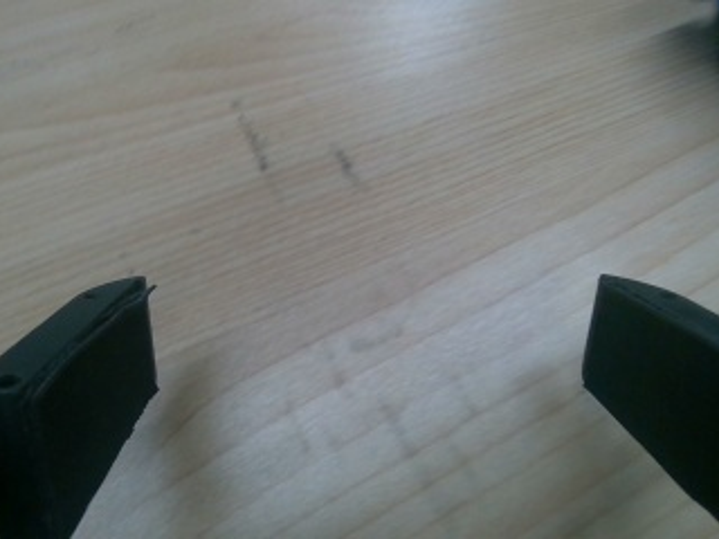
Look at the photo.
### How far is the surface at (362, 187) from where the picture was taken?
roughly 13.3 cm

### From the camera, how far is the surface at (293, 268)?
roughly 12.0 cm

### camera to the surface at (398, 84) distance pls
roughly 15.2 cm

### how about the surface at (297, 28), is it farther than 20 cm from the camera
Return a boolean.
false

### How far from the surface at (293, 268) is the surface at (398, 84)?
roughly 7.1 cm

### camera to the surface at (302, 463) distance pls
roughly 9.9 cm

